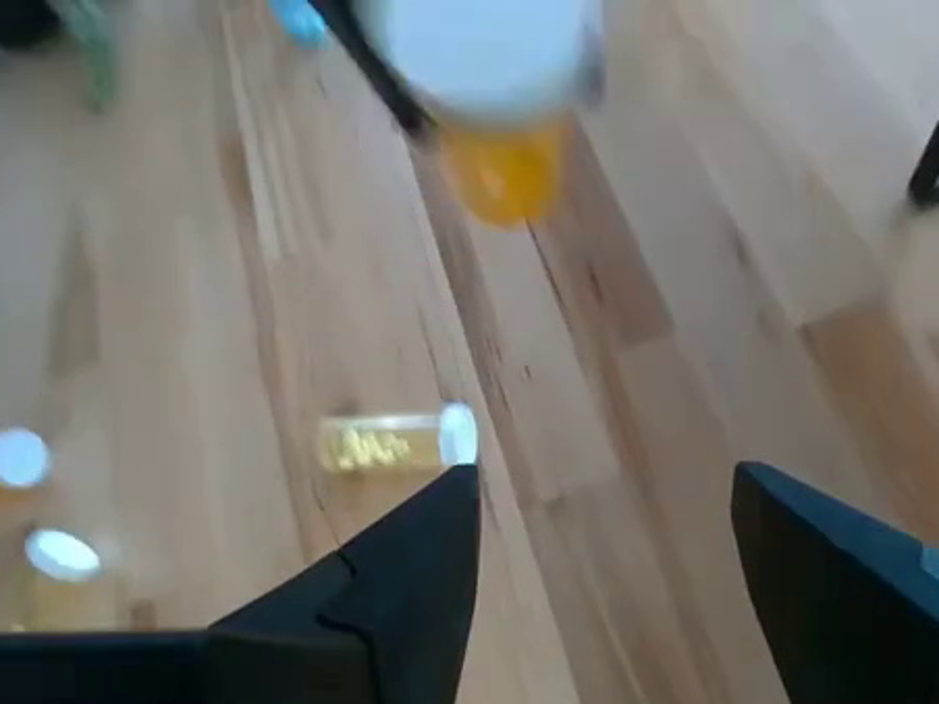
1. Under 0.2 m from my fingertips to the white cap near (x=11, y=453)?
1: No
2: Yes
1
